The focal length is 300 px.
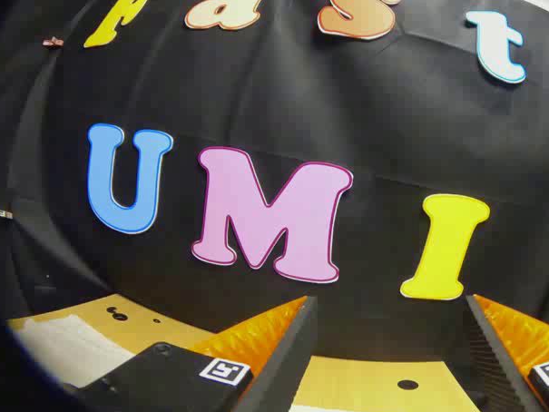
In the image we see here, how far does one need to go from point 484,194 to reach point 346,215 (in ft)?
1.059

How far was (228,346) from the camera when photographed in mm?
103

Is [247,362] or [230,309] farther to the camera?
[230,309]

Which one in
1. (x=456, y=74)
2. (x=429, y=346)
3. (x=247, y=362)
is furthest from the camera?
(x=429, y=346)

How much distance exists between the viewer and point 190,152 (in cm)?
65.6

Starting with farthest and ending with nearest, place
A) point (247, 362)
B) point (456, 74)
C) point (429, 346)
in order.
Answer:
point (429, 346) → point (456, 74) → point (247, 362)

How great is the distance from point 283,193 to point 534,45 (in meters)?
0.815

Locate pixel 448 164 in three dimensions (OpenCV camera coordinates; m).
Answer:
(0.369, -0.098, 0.532)

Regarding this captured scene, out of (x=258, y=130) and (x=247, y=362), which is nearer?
(x=247, y=362)

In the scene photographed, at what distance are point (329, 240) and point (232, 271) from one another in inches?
9.74

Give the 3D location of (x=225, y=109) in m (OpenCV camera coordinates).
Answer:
(-0.124, -0.238, 0.626)

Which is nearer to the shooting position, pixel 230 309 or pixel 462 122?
pixel 462 122

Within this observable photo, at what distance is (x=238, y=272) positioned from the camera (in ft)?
2.194

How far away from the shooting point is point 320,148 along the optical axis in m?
0.591

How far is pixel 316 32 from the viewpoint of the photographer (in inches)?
22.06

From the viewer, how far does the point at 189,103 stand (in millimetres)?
645

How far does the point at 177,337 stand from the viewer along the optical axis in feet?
2.503

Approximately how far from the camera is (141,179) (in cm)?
70.0

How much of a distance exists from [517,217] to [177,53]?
3.220 feet

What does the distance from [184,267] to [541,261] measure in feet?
3.042

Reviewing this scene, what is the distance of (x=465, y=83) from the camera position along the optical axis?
49.3cm

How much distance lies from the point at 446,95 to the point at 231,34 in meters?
0.550

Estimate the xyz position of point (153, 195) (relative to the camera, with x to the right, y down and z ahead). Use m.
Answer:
(-0.313, -0.019, 0.696)
